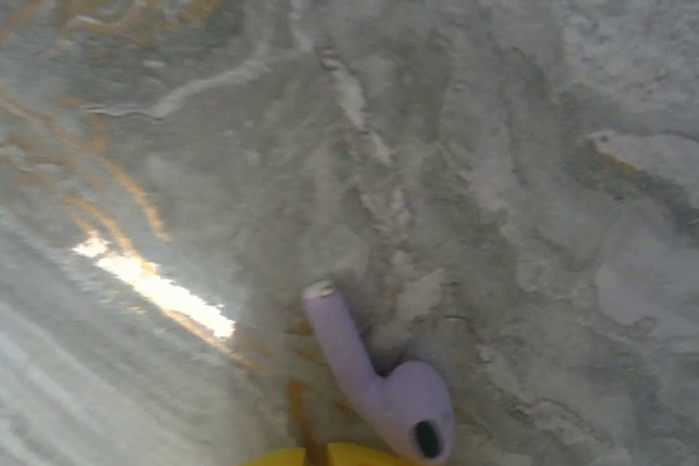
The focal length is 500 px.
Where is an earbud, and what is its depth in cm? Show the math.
Position in the image: (406, 405)
Opposite edges: (304, 292), (450, 448)
Size in pixels = sqrt((450 - 304)**2 + (448 - 292)**2) = 214 px
Physical size ~ 3.5 cm
Depth = focal length * physical size / size in pixels = 500 * 3.5 / 214 = 8.2 cm
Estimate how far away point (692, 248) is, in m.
0.07
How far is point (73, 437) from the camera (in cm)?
9.9
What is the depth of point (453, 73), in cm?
6.8
